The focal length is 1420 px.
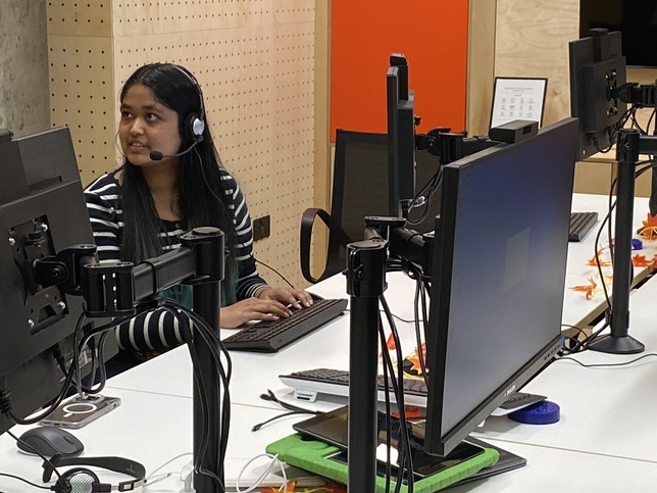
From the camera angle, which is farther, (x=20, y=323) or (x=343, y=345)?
(x=343, y=345)

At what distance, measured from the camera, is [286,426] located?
250cm

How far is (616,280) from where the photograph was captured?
10.2ft

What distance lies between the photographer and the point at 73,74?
4.85 m

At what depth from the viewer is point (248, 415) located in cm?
256

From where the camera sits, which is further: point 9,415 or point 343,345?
point 343,345

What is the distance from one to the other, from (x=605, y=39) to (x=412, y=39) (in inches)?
98.0

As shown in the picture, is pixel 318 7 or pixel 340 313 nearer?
pixel 340 313

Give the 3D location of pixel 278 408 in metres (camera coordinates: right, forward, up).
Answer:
(-0.09, 2.61, -0.30)

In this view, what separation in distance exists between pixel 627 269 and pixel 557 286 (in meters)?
0.87

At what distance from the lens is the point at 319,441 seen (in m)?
2.26

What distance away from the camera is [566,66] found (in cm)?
626

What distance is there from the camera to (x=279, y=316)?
3.17 meters

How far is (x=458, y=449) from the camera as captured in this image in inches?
90.3

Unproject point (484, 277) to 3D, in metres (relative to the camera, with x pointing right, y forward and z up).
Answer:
(0.21, 1.90, -0.04)

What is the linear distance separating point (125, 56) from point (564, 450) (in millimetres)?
2846

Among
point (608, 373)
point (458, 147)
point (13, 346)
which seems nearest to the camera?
point (13, 346)

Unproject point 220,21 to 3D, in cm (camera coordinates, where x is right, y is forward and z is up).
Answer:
(-41, 546, 86)

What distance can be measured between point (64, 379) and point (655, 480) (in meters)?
0.99

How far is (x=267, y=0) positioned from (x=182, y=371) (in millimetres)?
3177

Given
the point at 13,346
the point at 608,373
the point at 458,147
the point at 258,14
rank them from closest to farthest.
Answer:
1. the point at 13,346
2. the point at 458,147
3. the point at 608,373
4. the point at 258,14

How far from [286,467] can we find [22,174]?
74 cm

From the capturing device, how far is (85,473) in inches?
87.7
